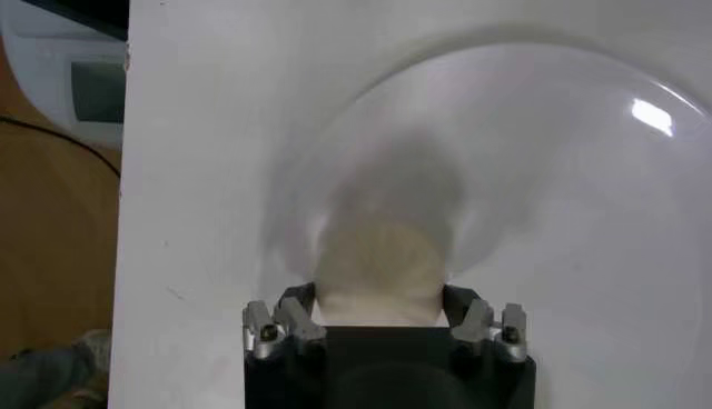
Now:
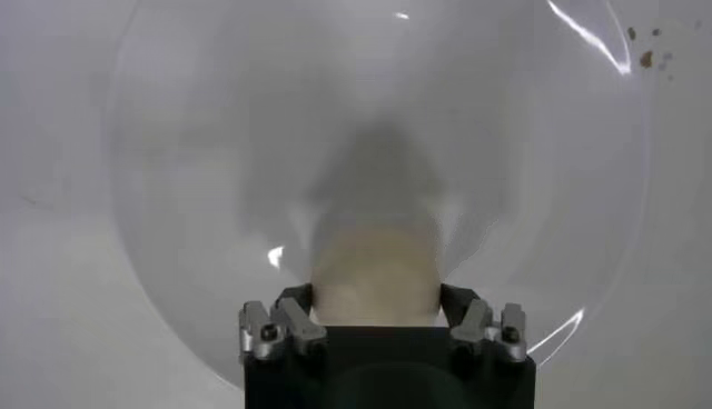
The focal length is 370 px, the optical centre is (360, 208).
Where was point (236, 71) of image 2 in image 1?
[376, 205]
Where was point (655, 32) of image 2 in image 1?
out of view
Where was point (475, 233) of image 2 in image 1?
[585, 381]
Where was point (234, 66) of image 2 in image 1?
[374, 200]
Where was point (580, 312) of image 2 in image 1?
out of view
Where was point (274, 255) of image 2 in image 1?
hidden
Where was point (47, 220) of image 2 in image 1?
[190, 314]
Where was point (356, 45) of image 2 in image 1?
[490, 190]
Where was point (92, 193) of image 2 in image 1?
[231, 296]
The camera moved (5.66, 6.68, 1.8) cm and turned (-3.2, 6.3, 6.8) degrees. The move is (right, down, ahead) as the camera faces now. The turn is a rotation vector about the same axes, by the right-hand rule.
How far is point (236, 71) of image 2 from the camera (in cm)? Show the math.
Match in image 1: (376, 205)
Lens distortion: small
Corrected for the turn = (376, 205) rotated by (3.2, -6.3, -6.8) degrees = (334, 185)
Disparity in y = 185 − 71 = 114 px
Pixels from centre = 185 − 208 = -23 px
Depth = (focal length × move down − pixels from centre × move ahead) / disparity = (370 × 6.68 − (-23) × 1.8) / 114 = (2471.6 − (-41.4)) / 114 = 2513 / 114 = 22.0 cm
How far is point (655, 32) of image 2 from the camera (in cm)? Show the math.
Match in image 1: out of view, so can't triangulate
Estimated depth ≈ 24.8 cm
